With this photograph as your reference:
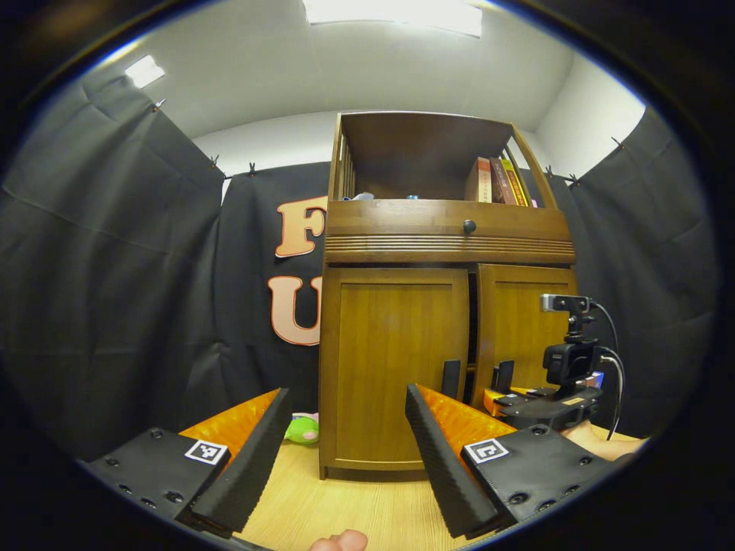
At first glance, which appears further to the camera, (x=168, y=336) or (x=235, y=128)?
(x=235, y=128)

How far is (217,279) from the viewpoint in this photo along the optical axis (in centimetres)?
94.3

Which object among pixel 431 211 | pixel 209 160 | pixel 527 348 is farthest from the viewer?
pixel 209 160

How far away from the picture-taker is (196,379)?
69.3 cm

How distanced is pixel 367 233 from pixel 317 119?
2.38 metres

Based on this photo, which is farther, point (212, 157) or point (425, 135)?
point (212, 157)

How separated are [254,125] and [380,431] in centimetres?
309.7

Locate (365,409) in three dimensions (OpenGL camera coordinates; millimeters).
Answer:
(2, -292, -405)

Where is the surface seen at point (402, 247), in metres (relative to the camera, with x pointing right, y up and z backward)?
(0.067, 0.060, -0.462)

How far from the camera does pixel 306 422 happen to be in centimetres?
62.5

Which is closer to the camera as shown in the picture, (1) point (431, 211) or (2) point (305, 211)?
(1) point (431, 211)

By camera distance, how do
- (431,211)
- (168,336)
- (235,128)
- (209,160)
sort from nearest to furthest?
1. (431,211)
2. (168,336)
3. (209,160)
4. (235,128)

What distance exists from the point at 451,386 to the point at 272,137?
2679 mm

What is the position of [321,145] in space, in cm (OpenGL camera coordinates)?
(-40.3, 137.4, -195.5)

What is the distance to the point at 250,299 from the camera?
3.331 feet

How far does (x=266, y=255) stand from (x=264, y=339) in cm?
43.0

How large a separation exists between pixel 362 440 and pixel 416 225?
0.51 m

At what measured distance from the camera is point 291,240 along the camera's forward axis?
102.6 centimetres

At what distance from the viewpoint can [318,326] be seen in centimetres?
94.4

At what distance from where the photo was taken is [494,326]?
1.324ft

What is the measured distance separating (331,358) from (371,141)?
81.5cm

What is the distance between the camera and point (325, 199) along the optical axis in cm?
105.8

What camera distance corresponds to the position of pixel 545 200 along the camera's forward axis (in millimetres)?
501
